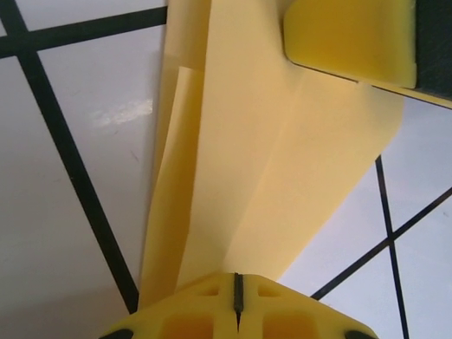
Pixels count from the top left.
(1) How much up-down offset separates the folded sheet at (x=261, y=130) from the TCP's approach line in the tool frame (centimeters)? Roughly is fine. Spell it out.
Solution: Four centimetres up
